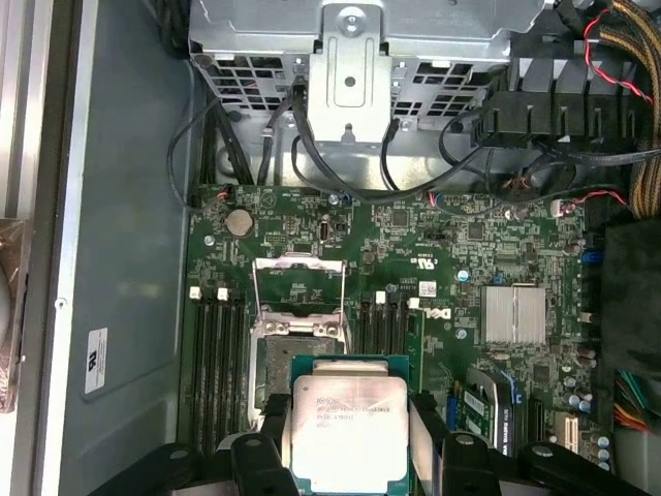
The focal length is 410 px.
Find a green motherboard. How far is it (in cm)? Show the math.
Pixel: (420, 262)
Endpoints: (184, 319), (578, 319)
Apparent size = 578 - 184 = 394 px
True size ~ 29.9 cm
Distance from the camera = focal length * true size / apparent size = 410 * 29.9 / 394 = 31.1 cm
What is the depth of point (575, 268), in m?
0.310
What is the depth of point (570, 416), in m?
0.293
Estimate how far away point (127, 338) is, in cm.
23.3
